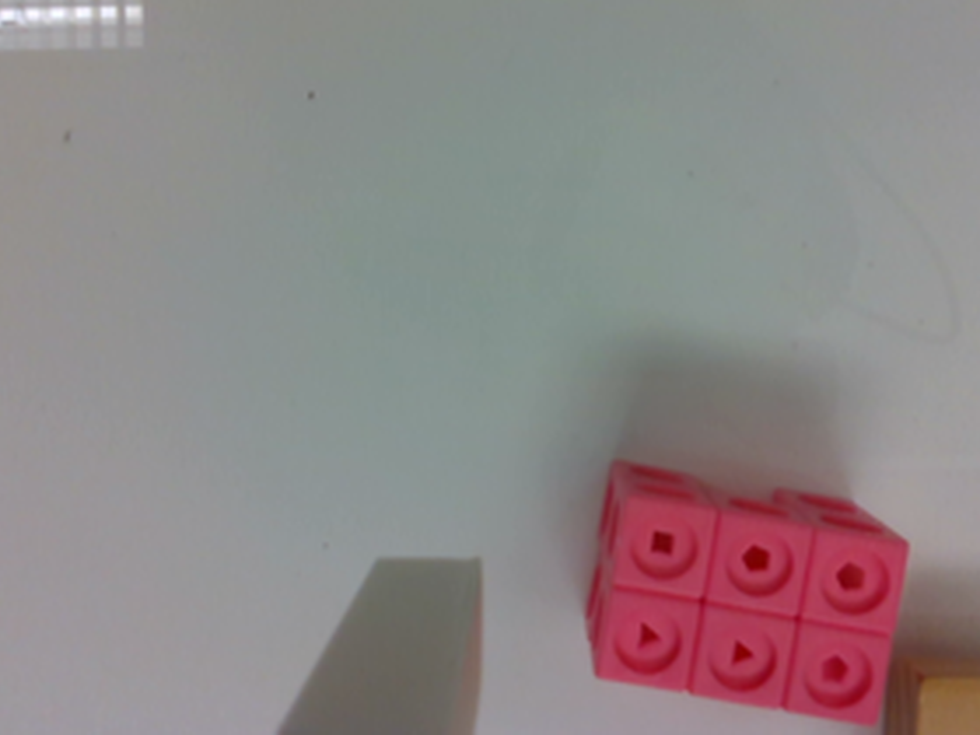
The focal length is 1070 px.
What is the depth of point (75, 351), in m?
0.26
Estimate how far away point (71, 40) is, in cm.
25.3
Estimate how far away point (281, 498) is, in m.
0.26
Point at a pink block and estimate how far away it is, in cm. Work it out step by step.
Location: (743, 652)
Edges: (697, 648), (790, 665)
Size in the image = √((790 − 697)² + (665 − 648)²) = 95 px
Actual size ≈ 1.9 cm
Depth = focal length × actual size ÷ size in the image = 1070 × 1.9 ÷ 95 = 21.4 cm
